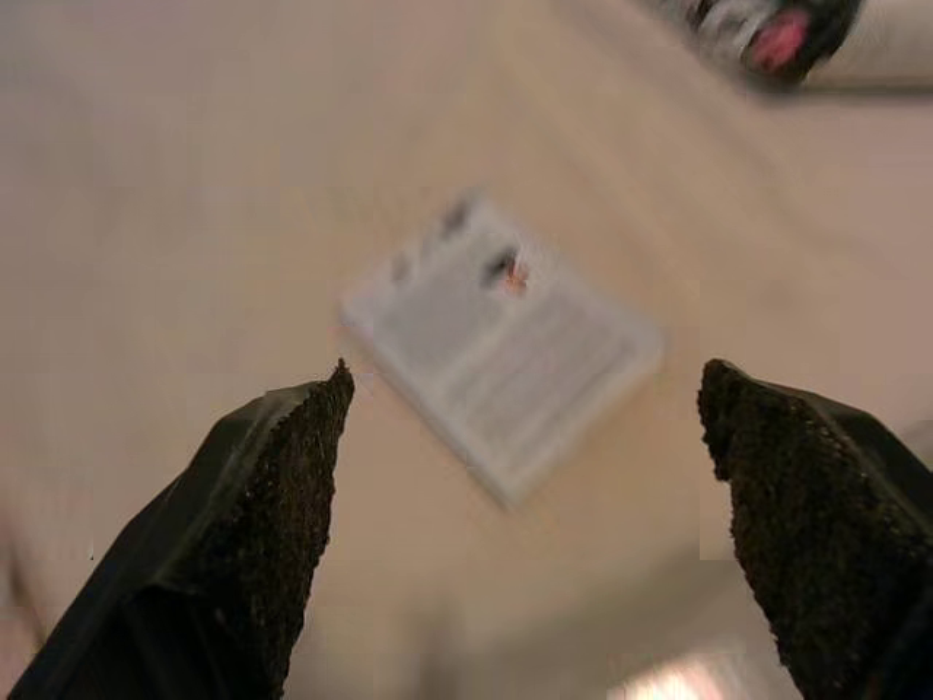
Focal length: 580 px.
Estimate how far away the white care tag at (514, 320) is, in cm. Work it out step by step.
Real size ≈ 14.7 cm
Edge pixels: (418, 412), (569, 269)
Apparent size = √((569 − 418)² + (412 − 269)²) = 208 px
Distance = focal length × real size ÷ apparent size = 580 × 14.7 ÷ 208 = 41.0 cm
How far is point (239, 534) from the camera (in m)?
0.06
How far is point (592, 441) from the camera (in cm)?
36.9
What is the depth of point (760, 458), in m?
0.09
